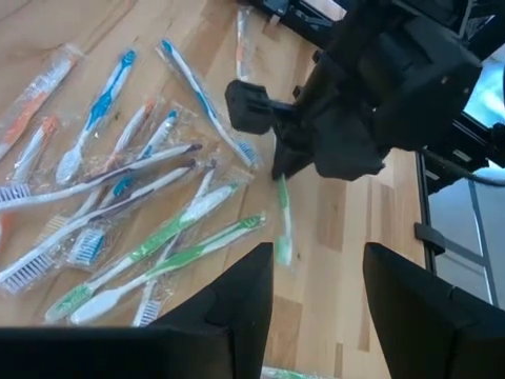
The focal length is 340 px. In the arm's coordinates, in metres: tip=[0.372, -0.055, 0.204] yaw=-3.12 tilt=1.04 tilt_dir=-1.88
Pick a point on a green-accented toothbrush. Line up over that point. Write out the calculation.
Green-accented toothbrush: pixel (100, 304)
Going straight down, the gripper lands at: (173, 353)
Offset right in the image ≈ -0.061 m
Offset up in the image ≈ 0.028 m
Image right, in the arm's axes = (cos(yaw), sin(yaw)) = (cos(-3.12), sin(-3.12)) = (-1.000, -0.022)
Image up, in the arm's axes = (-sin(yaw), cos(yaw)) = (0.022, -1.000)
Move = offset right * image right + offset up * image up = -0.061 * (-1.000, -0.022) + 0.028 * (0.022, -1.000) = (0.062, -0.027) m
Goal = tip + move = (0.372, -0.055) + (0.062, -0.027) = (0.434, -0.082) m
Length of the move = sqrt(0.062^2 + (-0.027)^2) = 0.068 m
Already lined up (within 0.02 m)? 0.068 >= 0.02, so no
